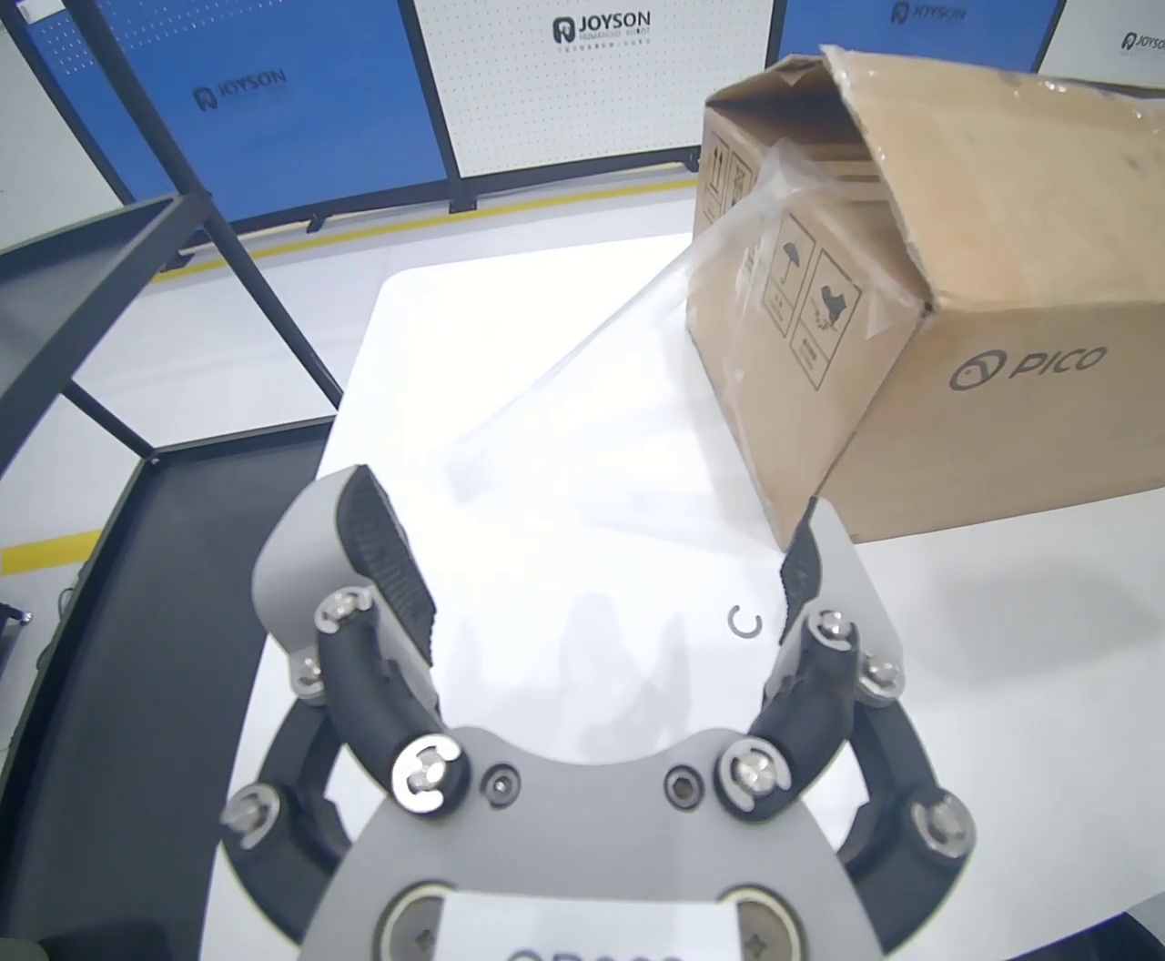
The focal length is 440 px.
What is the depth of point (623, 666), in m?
0.230
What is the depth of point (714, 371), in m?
0.330
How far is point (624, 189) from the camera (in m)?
2.113
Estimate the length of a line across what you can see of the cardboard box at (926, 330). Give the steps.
True size ≈ 22.6 cm
Edges: (926, 60), (926, 531)
Size in pixels = 531 − 60 = 471 px
